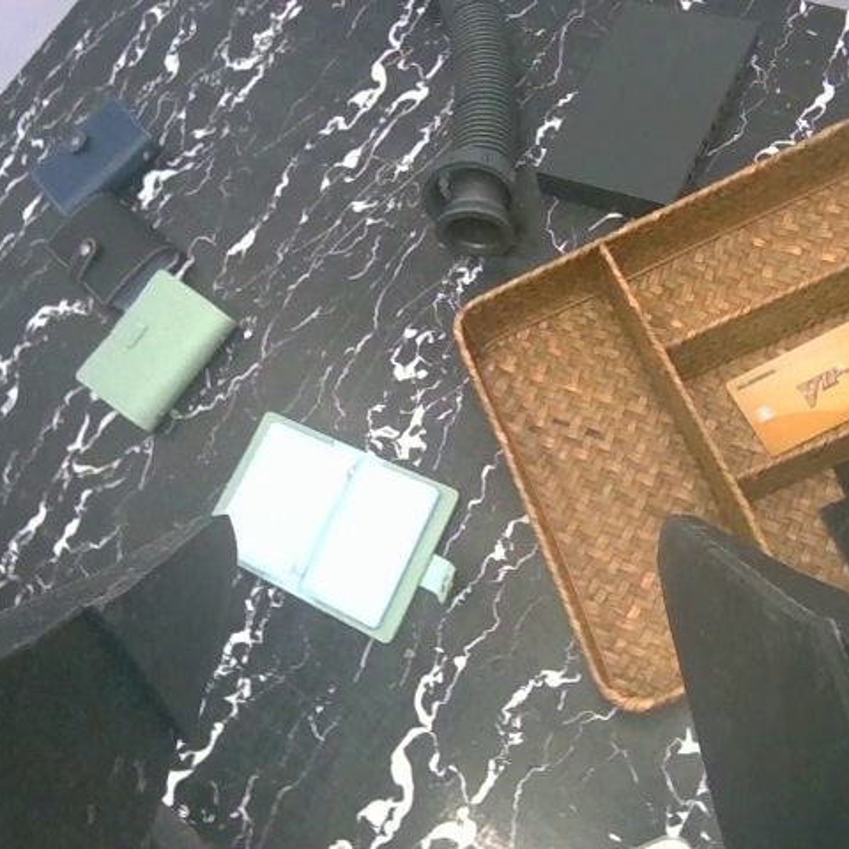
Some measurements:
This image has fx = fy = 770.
Query: Give the horizontal offset in the image from the fingertips to the wicker tray seen at (536, 407).
Result: 58 mm right.
Query: left/right distance from the fingertips to the tan-orange credit card seen at (816, 384)
Result: 219 mm right.
Query: tcp to the tan-orange credit card seen at (816, 384) along the approach axis, how far
Result: About 229 mm.
Query: Along the approach direction, how far is the wicker tray seen at (536, 407) past the fingertips?
Result: About 250 mm.
